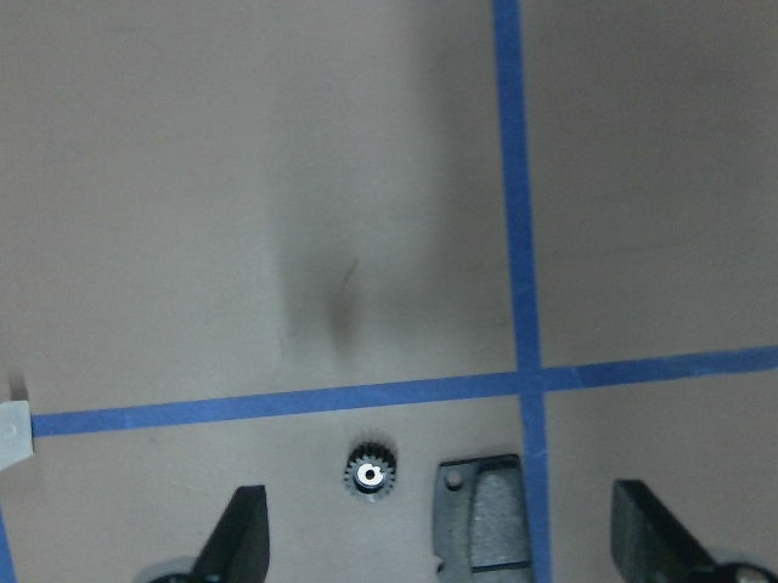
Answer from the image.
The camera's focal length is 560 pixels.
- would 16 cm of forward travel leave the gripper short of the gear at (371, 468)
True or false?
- False
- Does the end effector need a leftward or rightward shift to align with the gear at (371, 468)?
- Should be left.
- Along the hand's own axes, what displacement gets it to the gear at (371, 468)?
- It's 2.2 cm left, 2.4 cm down and 7.4 cm forward in the gripper's frame.
